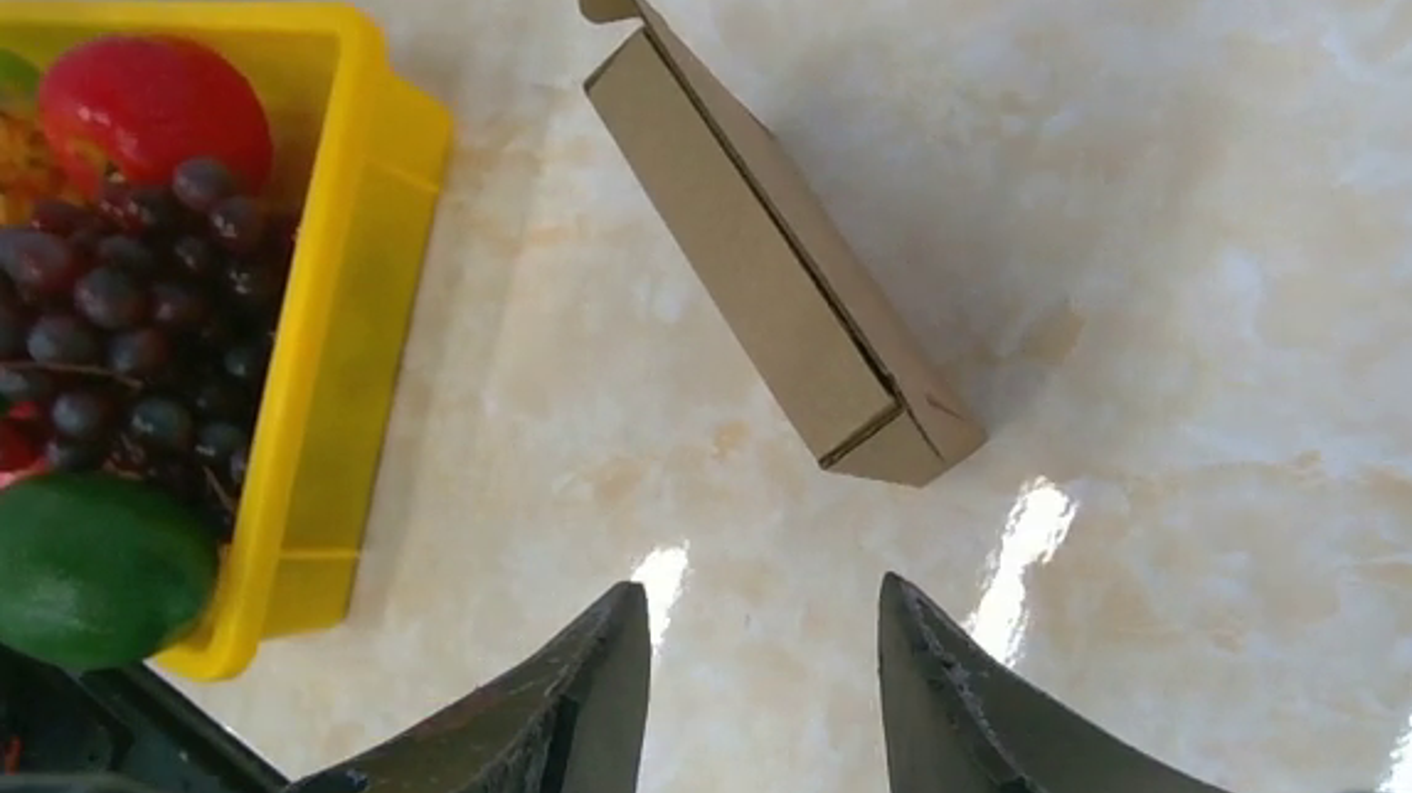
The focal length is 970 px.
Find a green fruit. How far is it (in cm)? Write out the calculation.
Location: (107, 560)
Edge pixels: (109, 476), (109, 666)
Span in pixels = 666 - 476 = 190 px
Real span: about 6.3 cm
Depth = focal length * real span / span in pixels = 970 * 6.3 / 190 = 32.2 cm
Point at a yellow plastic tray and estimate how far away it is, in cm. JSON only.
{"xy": [358, 139], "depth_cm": 33.5}
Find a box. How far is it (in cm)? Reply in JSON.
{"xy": [846, 373], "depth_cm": 22.6}
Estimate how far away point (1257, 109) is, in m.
0.271
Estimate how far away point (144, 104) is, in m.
0.353
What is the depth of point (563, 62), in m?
0.372
